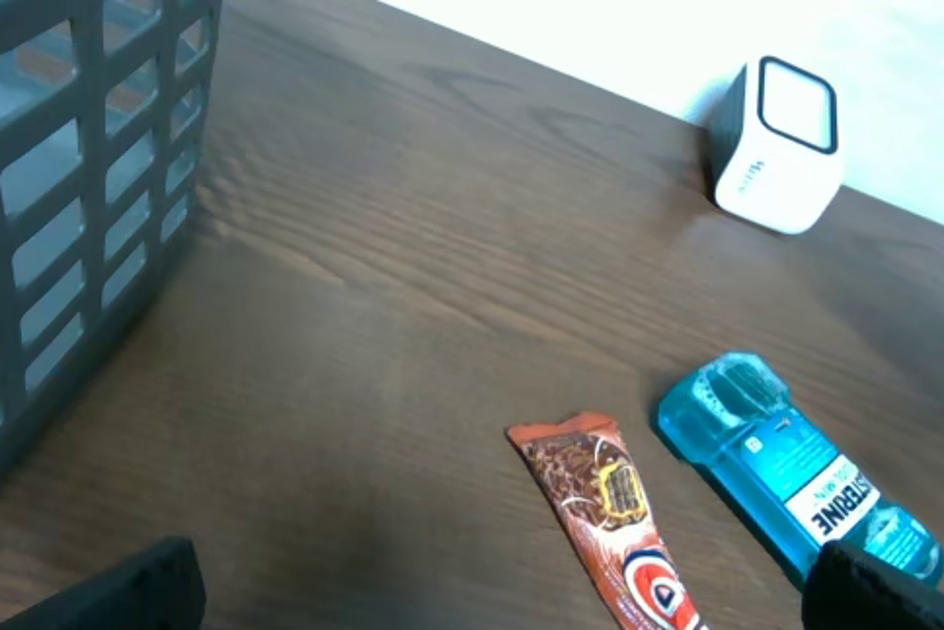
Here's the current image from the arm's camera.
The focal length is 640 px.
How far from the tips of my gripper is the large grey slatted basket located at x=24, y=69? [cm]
14.0 cm
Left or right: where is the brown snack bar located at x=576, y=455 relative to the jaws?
Right
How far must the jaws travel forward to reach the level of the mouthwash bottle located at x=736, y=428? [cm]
17.5 cm
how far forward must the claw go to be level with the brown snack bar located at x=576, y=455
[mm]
150 mm
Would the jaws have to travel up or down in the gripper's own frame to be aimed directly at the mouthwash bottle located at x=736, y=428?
Down
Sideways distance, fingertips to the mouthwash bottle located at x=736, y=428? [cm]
10.9 cm right
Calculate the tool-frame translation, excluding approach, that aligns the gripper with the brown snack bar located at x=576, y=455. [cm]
3.3 cm right, 8.4 cm down
